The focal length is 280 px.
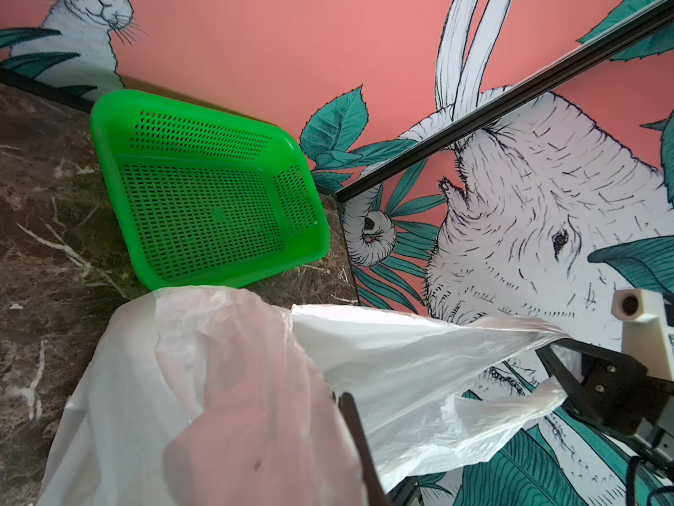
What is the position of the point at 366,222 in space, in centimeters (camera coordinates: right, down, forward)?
(9.3, -9.2, 89.6)

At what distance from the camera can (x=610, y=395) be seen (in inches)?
10.66

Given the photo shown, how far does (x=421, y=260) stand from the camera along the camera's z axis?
780 mm

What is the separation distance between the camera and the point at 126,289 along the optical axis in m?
0.369

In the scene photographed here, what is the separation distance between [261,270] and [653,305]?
1.518ft

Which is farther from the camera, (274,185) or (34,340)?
(274,185)

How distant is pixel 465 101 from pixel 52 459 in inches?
34.03

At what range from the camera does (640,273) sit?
528 millimetres

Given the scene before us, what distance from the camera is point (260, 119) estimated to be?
1.825ft

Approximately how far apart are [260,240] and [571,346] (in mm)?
498

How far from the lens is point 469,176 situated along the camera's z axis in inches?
28.42

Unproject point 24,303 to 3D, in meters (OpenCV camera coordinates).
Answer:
(-0.330, 0.050, 0.294)

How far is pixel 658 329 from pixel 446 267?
461 mm

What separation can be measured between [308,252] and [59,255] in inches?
14.22

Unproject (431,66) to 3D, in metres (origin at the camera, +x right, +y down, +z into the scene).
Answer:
(0.185, -0.341, 0.548)

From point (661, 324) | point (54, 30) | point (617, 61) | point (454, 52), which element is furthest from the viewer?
point (617, 61)

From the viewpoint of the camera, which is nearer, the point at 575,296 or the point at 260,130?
the point at 260,130

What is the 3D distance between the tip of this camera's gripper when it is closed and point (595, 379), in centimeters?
31.8

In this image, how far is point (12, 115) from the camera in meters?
0.326

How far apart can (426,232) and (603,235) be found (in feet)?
1.150

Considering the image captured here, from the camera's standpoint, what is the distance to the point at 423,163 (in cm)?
79.6

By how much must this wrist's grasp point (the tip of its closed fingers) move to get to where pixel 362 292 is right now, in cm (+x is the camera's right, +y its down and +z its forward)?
(7.8, 6.5, 79.0)

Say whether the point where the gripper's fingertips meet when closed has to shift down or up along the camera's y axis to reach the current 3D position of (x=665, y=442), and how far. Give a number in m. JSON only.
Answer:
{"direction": "down", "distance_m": 0.094}

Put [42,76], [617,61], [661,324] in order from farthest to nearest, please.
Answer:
[617,61] → [42,76] → [661,324]

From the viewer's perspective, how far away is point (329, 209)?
828 millimetres

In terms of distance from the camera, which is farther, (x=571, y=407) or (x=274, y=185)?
(x=274, y=185)

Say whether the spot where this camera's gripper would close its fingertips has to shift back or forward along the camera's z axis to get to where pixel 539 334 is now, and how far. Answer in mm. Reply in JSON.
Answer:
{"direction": "forward", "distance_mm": 194}
